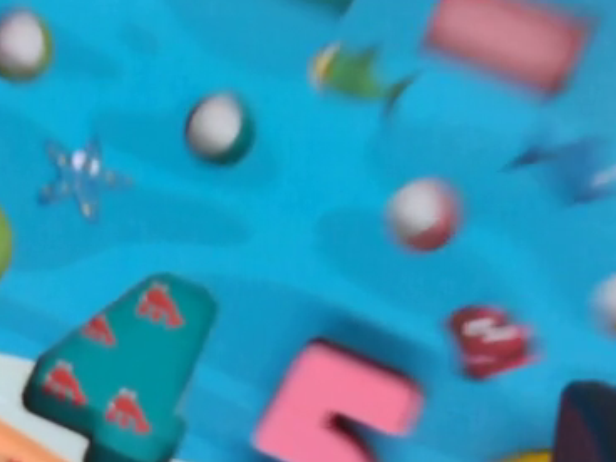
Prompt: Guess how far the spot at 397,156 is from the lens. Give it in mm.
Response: 149

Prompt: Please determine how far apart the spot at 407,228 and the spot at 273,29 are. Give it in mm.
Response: 35

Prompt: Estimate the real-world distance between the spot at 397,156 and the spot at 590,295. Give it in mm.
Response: 34

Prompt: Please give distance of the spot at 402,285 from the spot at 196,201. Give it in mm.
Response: 33

